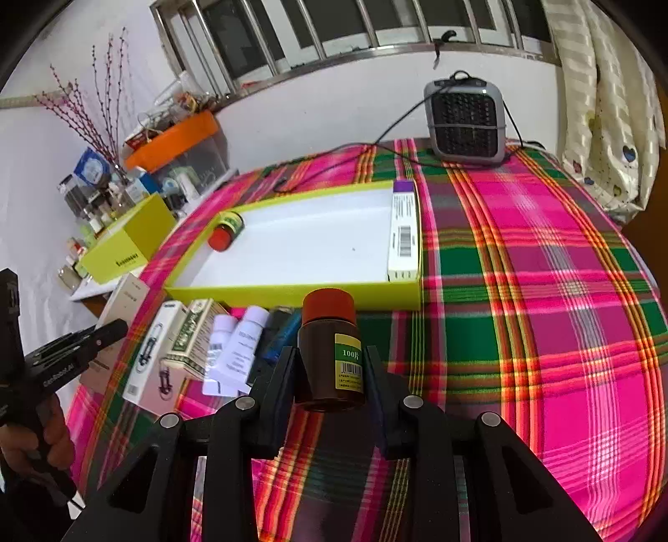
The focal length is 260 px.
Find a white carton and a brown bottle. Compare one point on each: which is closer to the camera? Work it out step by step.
White carton: at (404, 234), depth ≈ 19.0 cm
Brown bottle: at (330, 350), depth ≈ 10.5 cm
Depths: 10.5 < 19.0
Closer: brown bottle
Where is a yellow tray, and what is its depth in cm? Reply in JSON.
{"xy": [292, 292], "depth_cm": 20.0}
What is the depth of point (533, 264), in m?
0.175
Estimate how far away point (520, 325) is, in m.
0.147
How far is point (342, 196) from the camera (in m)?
0.289
